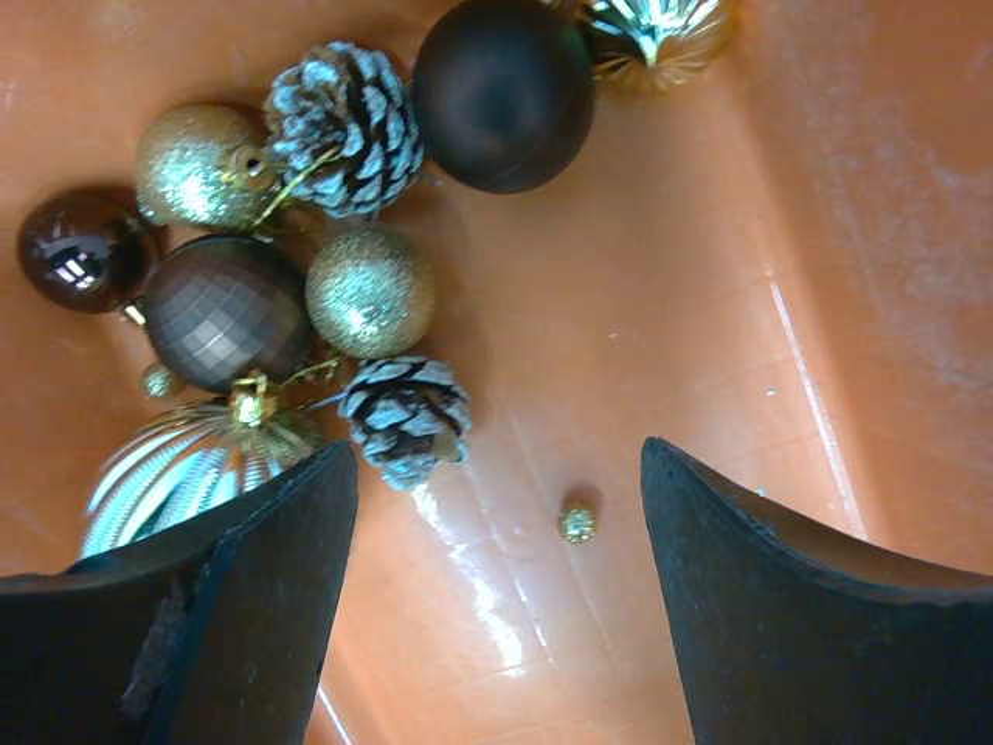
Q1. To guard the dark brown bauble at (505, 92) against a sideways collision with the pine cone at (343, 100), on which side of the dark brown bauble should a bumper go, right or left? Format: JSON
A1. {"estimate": "left"}

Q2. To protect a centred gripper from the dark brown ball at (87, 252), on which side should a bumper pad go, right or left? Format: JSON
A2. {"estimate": "left"}

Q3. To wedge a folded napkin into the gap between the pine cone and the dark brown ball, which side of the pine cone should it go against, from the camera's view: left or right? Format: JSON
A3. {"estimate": "left"}

